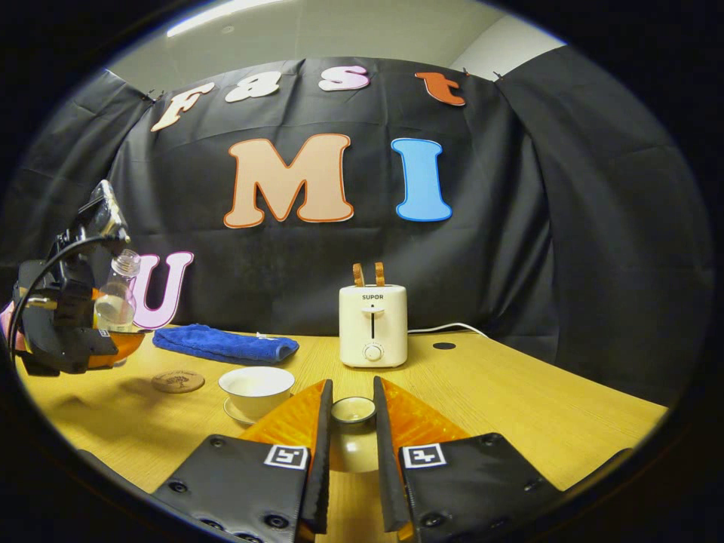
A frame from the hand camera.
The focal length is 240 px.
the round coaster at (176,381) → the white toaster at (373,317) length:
39 centimeters
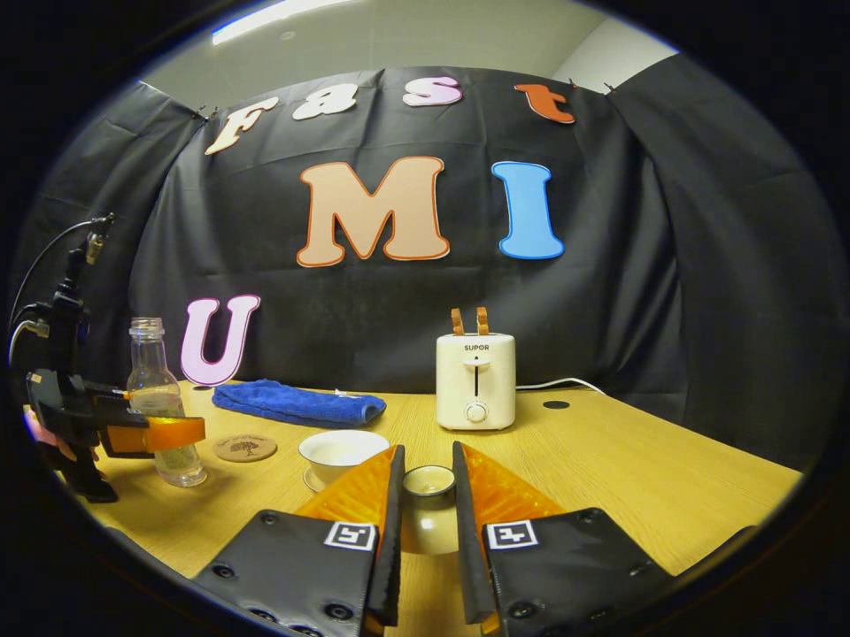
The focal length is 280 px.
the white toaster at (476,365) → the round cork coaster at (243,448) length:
38 centimeters
